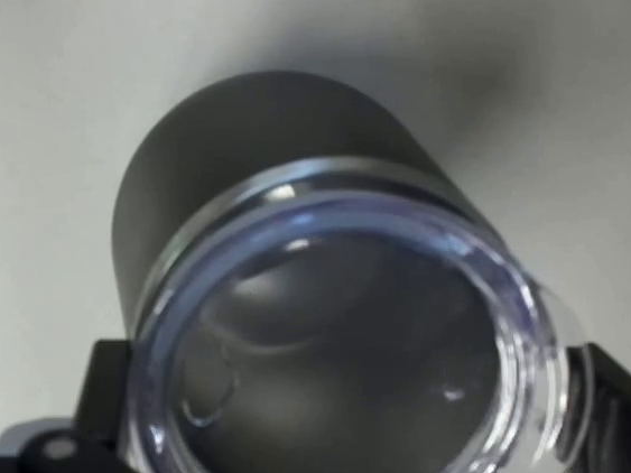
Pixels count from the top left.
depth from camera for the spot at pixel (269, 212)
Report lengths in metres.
It's about 0.145 m away.
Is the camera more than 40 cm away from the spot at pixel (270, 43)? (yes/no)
no
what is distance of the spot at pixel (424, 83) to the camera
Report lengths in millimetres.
The camera is 266 mm from the spot at pixel (424, 83).
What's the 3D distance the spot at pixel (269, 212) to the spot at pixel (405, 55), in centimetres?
About 13.2 cm.
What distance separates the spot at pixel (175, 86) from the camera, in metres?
Estimated at 0.248 m.
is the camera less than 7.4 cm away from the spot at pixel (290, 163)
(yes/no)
no
